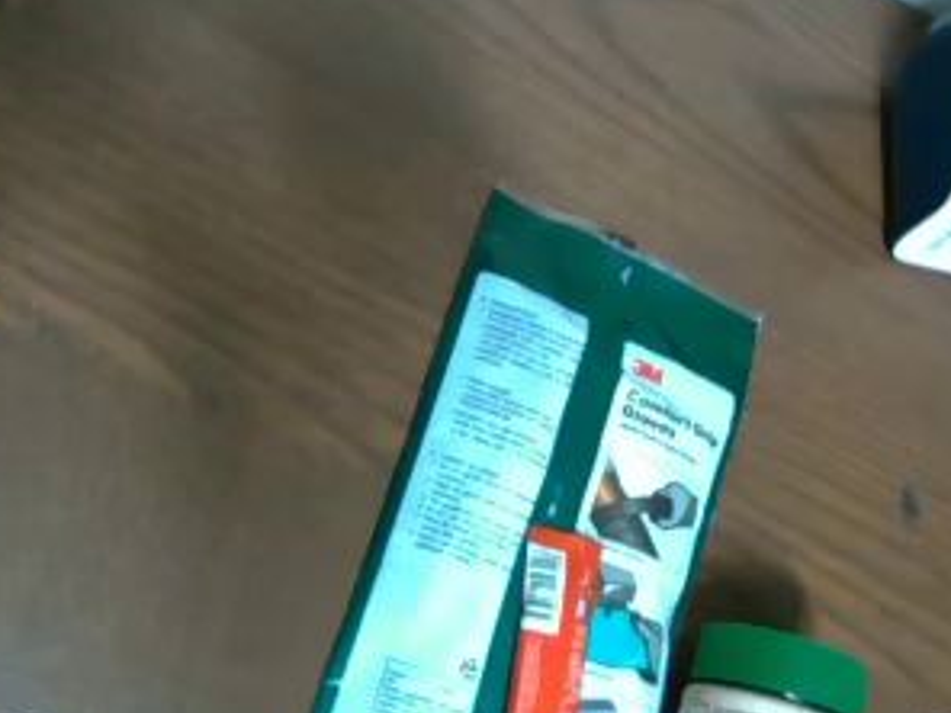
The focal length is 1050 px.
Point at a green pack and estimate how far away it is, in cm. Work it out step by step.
Location: (586, 377)
Opposite edges: (364, 565), (667, 661)
Apparent span = √((667 − 364)² + (661 − 565)²) = 318 px
True span ≈ 12.9 cm
Depth = focal length × true span / apparent span = 1050 × 12.9 / 318 = 42.6 cm
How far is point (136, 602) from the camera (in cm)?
36.5
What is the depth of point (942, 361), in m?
0.521
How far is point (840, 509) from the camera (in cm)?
48.1
